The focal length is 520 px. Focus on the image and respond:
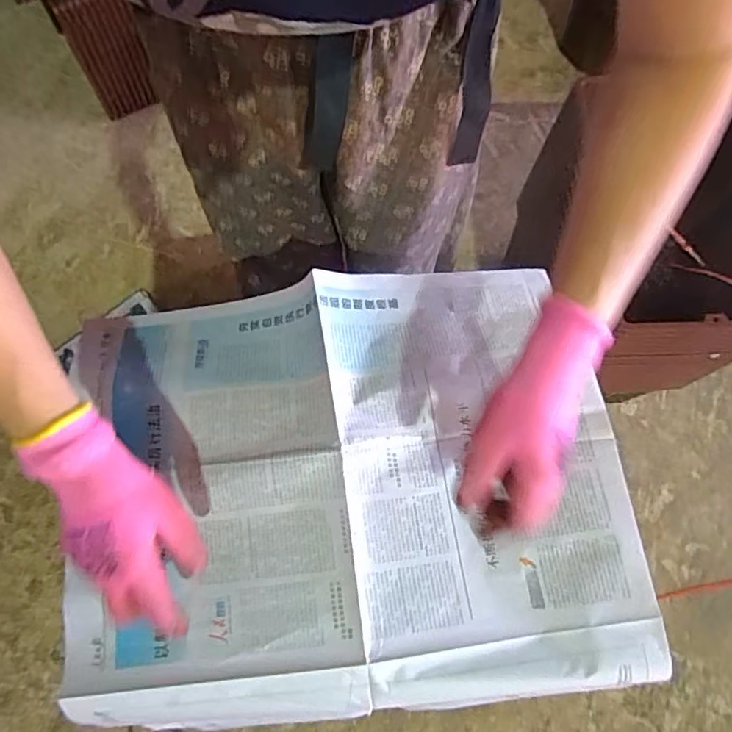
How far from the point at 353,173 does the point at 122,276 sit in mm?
1024

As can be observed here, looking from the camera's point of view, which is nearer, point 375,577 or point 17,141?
point 375,577

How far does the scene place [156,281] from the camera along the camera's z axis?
1388 millimetres

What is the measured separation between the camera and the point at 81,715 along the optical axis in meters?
0.428

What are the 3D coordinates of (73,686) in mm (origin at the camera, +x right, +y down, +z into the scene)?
(-264, 289, 431)

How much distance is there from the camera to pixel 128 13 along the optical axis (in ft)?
4.250

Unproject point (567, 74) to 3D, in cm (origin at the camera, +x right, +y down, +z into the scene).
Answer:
(60.9, -86.7, 174.1)

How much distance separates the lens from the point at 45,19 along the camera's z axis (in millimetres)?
1763

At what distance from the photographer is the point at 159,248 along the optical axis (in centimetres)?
145.2

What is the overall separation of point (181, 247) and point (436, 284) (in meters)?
1.049

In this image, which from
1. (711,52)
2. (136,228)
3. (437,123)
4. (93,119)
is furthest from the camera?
(93,119)

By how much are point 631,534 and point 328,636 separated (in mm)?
297

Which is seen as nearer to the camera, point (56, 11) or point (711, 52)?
point (711, 52)

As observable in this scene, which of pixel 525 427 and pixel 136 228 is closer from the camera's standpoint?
pixel 525 427

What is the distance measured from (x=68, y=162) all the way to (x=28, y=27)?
488mm

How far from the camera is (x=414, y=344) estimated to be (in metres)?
0.559

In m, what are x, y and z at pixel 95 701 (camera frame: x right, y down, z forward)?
(-0.242, 0.300, 0.425)

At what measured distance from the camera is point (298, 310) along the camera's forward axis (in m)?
0.568

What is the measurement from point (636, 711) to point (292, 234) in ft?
4.071

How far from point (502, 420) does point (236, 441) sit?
263 millimetres

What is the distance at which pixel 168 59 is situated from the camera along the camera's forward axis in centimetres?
56.0

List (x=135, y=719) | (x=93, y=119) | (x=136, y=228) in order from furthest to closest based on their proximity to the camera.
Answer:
1. (x=93, y=119)
2. (x=136, y=228)
3. (x=135, y=719)

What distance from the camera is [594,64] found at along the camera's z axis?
5.378 ft
